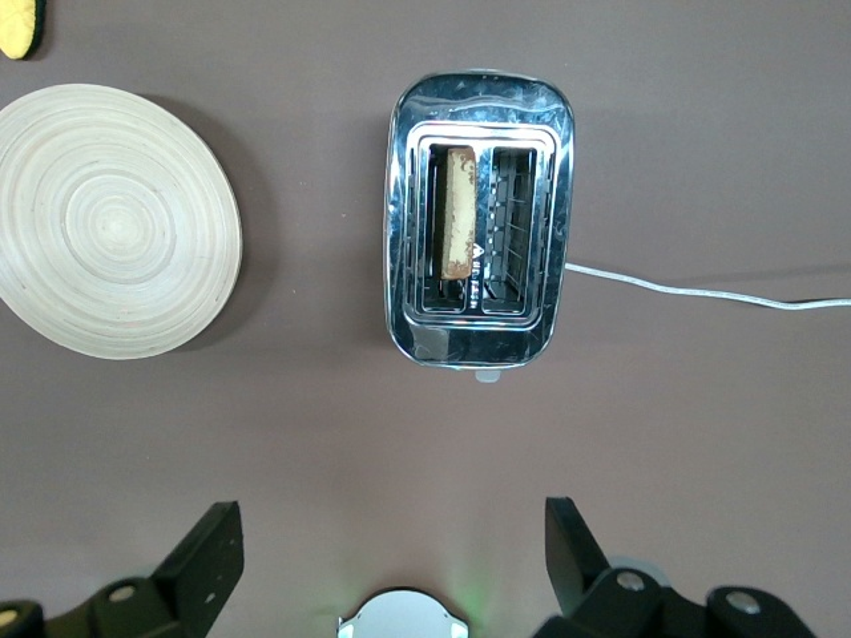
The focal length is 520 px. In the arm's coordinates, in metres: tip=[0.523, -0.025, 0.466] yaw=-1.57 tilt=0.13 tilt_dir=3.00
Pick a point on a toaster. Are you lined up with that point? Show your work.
Toaster: pixel (479, 219)
Where the gripper would land: (418, 305)
Gap right in the picture ~ 0.052 m
Gap up in the picture ~ 0.074 m
Picture right, in the arm's axes = (cos(yaw), sin(yaw)) = (cos(-1.57), sin(-1.57)) = (0.001, -1.000)
Picture up, in the arm's axes = (-sin(yaw), cos(yaw)) = (1.000, 0.001)
Move = gap right * picture right + gap up * picture up = 0.052 * (0.001, -1.000) + 0.074 * (1.000, 0.001) = (0.074, -0.052) m
Target = tip + move = (0.523, -0.025) + (0.074, -0.052) = (0.597, -0.077) m
Distance to move = sqrt(0.074**2 + (-0.052)**2) = 0.090 m
Lined up (within 0.02 m)? 0.090 >= 0.02, so no
